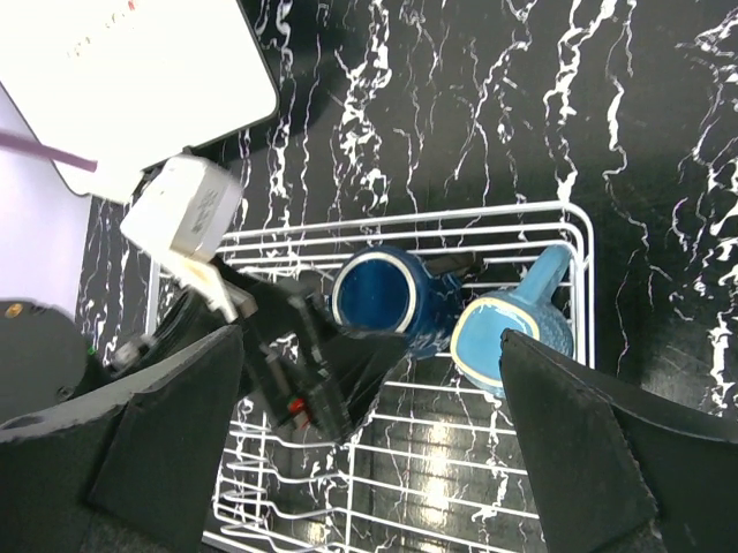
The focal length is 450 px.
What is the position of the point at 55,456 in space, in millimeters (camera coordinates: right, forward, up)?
(-44, 62, -24)

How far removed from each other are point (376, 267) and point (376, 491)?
0.23 meters

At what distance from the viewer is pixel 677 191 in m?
0.34

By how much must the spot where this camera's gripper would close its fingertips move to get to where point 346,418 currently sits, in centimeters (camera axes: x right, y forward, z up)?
(-1.3, 9.6, -5.5)

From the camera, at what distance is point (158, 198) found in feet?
0.64

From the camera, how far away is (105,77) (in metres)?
0.57

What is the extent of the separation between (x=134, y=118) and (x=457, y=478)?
580 millimetres

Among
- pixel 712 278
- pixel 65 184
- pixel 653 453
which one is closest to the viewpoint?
pixel 653 453

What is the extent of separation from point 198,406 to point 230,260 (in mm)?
473

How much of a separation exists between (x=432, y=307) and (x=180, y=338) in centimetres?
17.7

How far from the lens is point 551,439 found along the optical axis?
107 mm

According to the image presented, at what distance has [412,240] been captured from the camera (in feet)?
1.46

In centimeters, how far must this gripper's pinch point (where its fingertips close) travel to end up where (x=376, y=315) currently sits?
18.8

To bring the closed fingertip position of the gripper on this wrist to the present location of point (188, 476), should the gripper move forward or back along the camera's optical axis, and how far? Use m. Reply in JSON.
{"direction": "back", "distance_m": 0.044}

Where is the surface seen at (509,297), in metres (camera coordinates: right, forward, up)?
(0.084, 0.280, -0.010)

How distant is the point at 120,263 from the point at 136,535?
2.236 feet

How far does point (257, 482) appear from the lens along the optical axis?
498mm

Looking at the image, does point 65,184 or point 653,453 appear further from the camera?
point 65,184

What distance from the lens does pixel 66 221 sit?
2.368ft

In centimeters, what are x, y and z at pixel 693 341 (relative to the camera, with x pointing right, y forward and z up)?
(23.4, 32.6, -4.4)

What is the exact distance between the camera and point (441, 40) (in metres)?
0.46

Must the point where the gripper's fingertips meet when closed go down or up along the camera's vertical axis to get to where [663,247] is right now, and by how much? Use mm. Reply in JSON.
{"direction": "up", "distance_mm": 46}

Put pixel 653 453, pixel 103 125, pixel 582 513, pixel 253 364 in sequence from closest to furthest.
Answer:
1. pixel 653 453
2. pixel 582 513
3. pixel 253 364
4. pixel 103 125

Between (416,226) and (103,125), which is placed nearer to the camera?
(416,226)

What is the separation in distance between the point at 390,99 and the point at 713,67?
11.01 inches

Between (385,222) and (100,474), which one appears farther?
(385,222)

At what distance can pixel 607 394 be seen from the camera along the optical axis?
8.9 cm
